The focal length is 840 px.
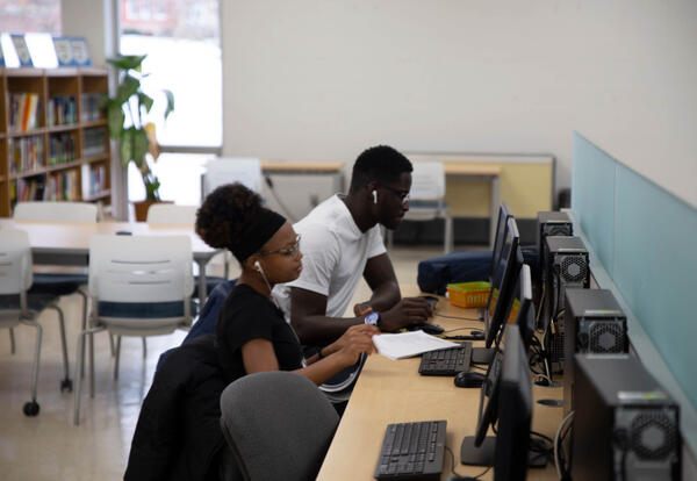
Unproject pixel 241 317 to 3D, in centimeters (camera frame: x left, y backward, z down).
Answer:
(27, -215, 20)

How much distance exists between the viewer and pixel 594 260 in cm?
283

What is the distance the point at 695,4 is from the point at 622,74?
871 mm

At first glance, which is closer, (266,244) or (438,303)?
(266,244)

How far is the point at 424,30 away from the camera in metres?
8.21

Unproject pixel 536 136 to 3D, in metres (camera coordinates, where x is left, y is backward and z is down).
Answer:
(-1.81, -8.12, -1.00)

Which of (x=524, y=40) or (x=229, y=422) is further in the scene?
(x=524, y=40)

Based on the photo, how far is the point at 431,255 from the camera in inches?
304

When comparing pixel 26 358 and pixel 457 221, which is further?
pixel 457 221

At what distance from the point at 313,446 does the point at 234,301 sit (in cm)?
51

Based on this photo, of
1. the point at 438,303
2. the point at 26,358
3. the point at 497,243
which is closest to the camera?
the point at 497,243

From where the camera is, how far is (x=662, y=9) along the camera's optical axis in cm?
784

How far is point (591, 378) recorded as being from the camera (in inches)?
47.7

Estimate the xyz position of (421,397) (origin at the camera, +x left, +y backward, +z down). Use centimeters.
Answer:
(-19, -216, 40)

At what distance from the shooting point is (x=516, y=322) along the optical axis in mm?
1491

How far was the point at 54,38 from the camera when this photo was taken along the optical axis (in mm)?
7637

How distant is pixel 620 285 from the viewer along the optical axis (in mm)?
2301

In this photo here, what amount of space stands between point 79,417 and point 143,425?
209cm

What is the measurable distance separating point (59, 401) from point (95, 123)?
460 centimetres

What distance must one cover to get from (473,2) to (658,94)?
76.7 inches

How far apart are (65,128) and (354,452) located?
6.28 metres

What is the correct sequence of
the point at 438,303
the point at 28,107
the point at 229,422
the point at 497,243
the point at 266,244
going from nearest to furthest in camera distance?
1. the point at 229,422
2. the point at 266,244
3. the point at 497,243
4. the point at 438,303
5. the point at 28,107

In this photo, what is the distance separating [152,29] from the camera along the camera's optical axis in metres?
8.89
